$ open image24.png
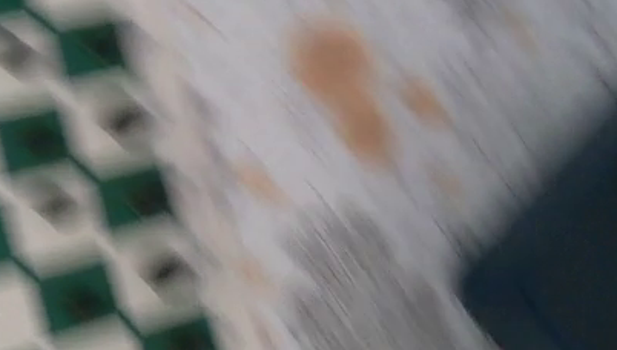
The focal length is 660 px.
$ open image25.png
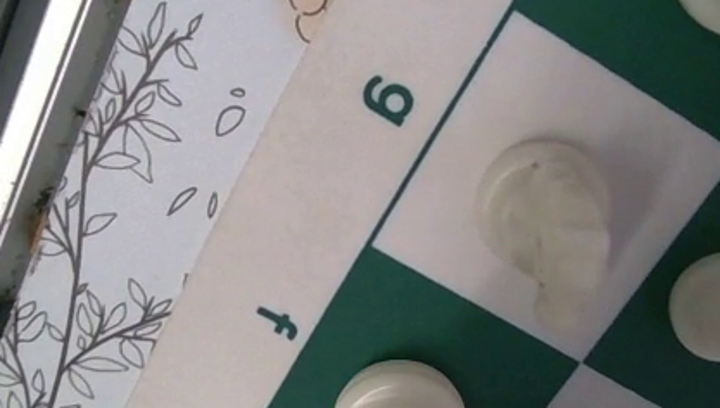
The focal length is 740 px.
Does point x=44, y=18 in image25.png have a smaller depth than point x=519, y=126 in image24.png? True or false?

True.

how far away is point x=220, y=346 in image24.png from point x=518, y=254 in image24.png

Approximately 0.145 m.

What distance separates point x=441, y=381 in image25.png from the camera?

Approximately 0.108 m.

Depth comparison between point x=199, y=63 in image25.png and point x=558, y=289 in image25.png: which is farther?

Point x=199, y=63 in image25.png.

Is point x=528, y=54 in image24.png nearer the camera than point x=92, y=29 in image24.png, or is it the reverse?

Point x=92, y=29 in image24.png.

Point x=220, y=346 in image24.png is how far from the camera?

Approximately 0.307 m.

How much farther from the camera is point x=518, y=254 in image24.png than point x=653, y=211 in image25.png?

0.218 m.

